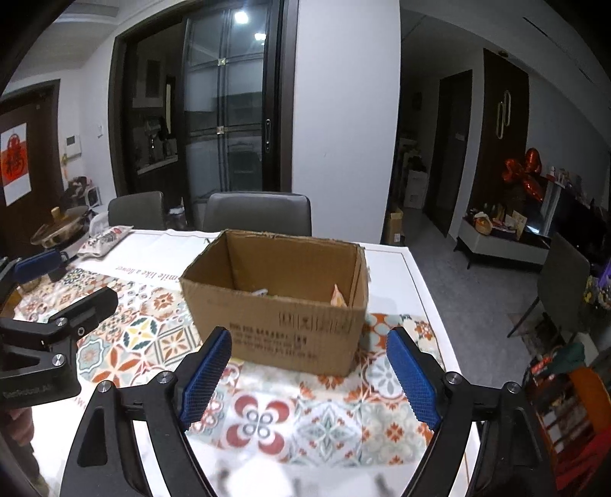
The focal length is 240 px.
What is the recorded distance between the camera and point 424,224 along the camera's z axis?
279.2cm

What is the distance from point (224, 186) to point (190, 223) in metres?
0.449

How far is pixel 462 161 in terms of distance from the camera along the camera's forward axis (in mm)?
2051

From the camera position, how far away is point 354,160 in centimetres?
125.1

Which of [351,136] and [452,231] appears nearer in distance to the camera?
[351,136]

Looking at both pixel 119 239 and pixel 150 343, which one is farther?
pixel 119 239

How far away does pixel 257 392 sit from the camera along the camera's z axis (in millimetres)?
295

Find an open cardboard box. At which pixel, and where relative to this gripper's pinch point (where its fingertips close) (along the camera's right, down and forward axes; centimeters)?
[282,310], offset (-3.0, 1.4, 12.3)

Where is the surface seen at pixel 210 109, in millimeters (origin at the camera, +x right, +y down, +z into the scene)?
(-654, -1021, 1220)

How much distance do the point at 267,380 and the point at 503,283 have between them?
95.56 inches

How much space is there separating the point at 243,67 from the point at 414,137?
10.585ft

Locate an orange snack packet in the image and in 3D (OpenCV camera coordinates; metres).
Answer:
(338,297), at (0.048, 0.055, 0.378)

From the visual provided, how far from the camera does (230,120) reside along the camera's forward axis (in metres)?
1.262

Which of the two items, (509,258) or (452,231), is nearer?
(509,258)

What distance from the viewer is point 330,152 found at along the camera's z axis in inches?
48.81

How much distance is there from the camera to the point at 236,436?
233mm

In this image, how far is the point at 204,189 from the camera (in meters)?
1.547

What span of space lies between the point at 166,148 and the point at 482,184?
153.15 inches

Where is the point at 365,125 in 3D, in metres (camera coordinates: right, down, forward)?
(0.316, -0.773, 1.131)
